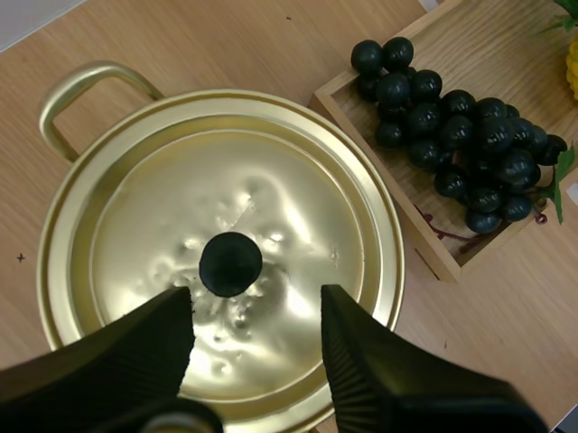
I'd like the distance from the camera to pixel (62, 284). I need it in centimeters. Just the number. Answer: 15.7
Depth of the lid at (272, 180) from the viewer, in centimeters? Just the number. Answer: 17.4
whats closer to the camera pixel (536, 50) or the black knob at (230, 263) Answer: black knob at (230, 263)
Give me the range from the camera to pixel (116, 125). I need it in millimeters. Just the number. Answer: 161
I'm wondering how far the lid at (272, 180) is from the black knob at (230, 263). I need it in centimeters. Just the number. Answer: 5.0
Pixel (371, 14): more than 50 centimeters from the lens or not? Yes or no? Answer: no
